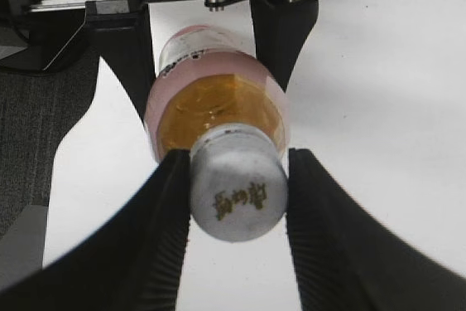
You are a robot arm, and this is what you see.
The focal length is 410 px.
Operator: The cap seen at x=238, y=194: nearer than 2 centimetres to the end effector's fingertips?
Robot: yes
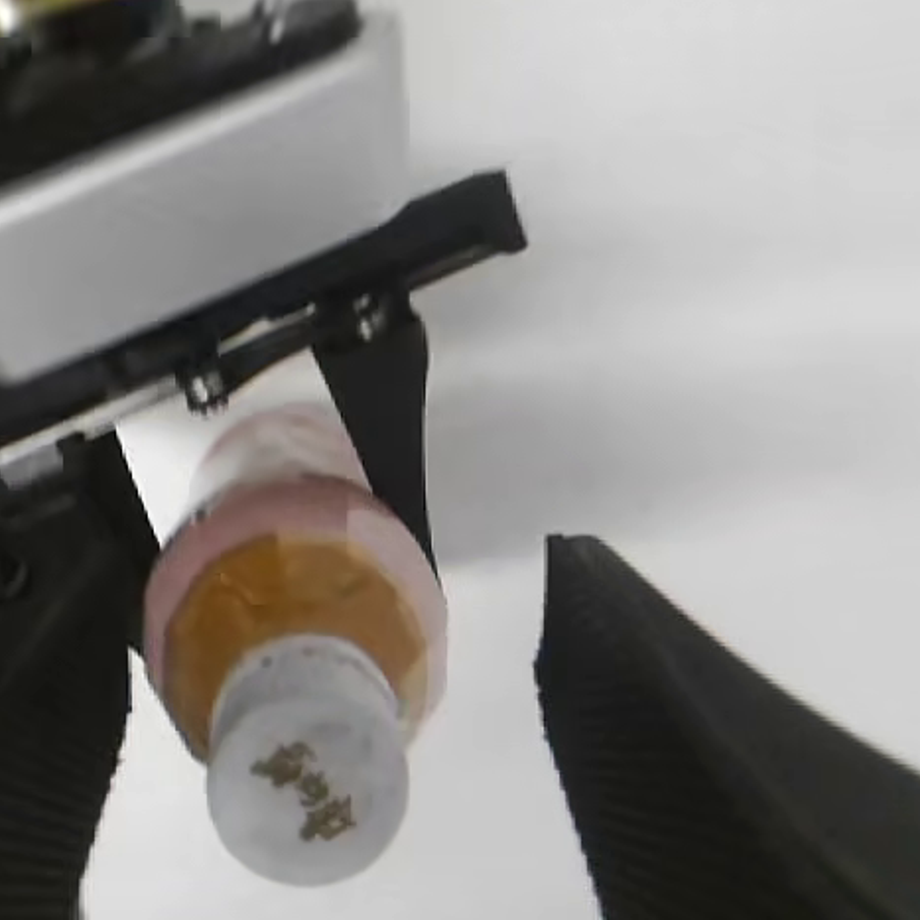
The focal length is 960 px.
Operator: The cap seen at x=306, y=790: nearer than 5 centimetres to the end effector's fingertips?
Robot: yes
